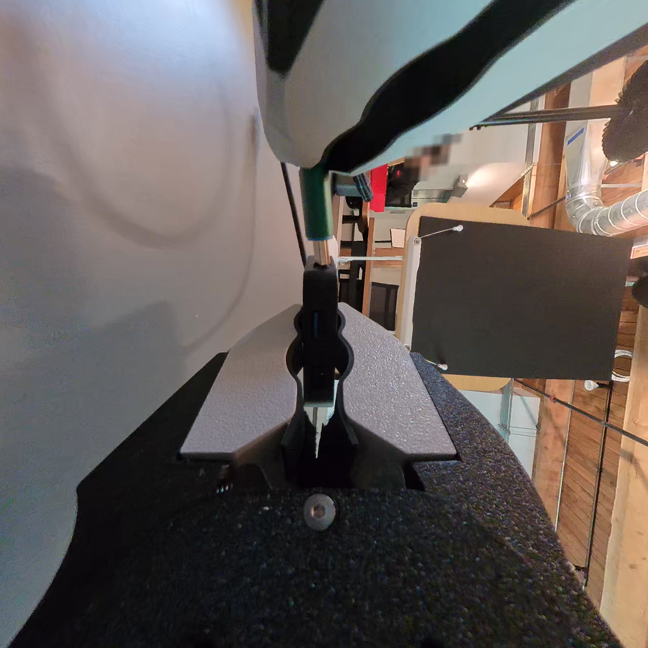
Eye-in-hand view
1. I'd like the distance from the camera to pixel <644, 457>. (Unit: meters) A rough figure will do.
2.45 m
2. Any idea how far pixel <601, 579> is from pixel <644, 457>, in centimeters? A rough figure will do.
167 cm
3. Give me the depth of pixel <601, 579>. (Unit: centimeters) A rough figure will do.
296 cm
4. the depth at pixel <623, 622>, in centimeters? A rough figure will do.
252 cm
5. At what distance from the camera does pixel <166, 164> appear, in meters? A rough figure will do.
0.12 m
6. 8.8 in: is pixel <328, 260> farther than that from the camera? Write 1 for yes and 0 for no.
0
